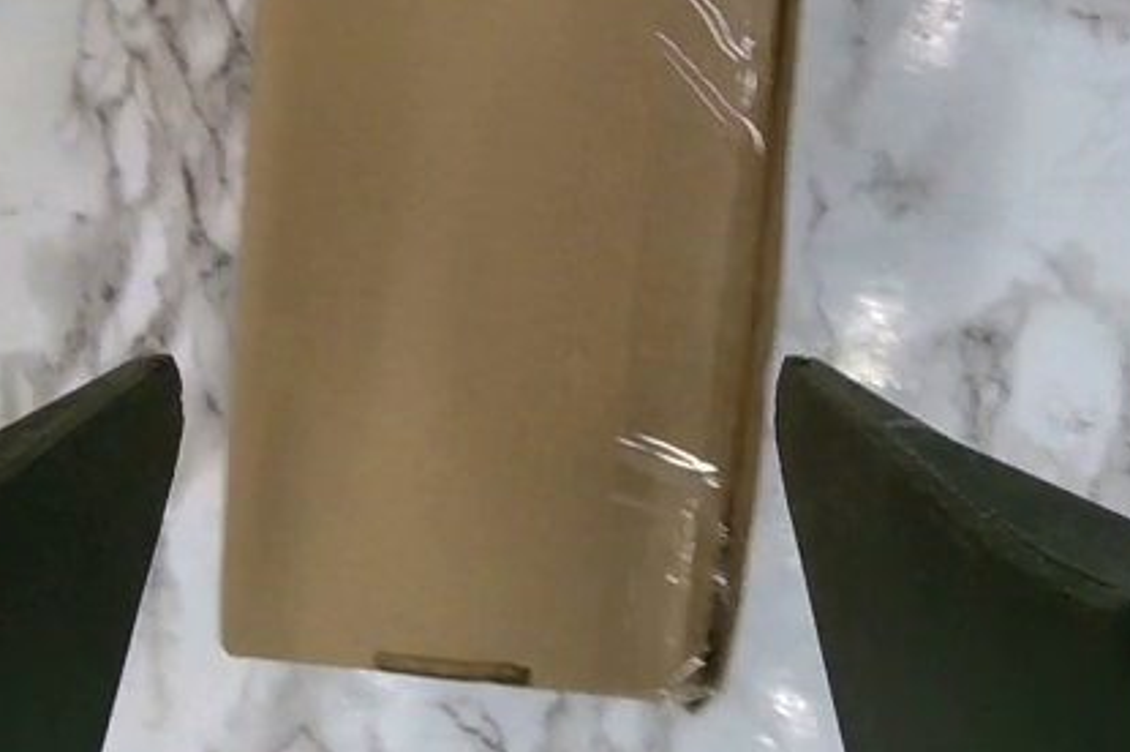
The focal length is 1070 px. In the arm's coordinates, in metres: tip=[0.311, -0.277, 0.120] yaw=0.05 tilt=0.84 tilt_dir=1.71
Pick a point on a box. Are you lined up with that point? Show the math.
Box: pixel (521, 74)
Going straight down, the gripper lands at: (511, 338)
Error right in the image ~ 0.002 m
Error up in the image ~ 0.049 m
Image right, in the arm's axes = (cos(yaw), sin(yaw)) = (cos(0.05), sin(0.05)) = (0.999, 0.050)
Image up, in the arm's axes = (-sin(yaw), cos(yaw)) = (-0.050, 0.999)
Move = error right * image right + error up * image up = 0.002 * (0.999, 0.050) + 0.049 * (-0.050, 0.999) = (0.000, 0.049) m
New position = tip + move = (0.311, -0.277) + (0.000, 0.049) = (0.311, -0.228) m
Length of the move = sqrt(0.000**2 + 0.049**2) = 0.049 m
Lined up (within 0.02 m)? 0.049 >= 0.02, so no
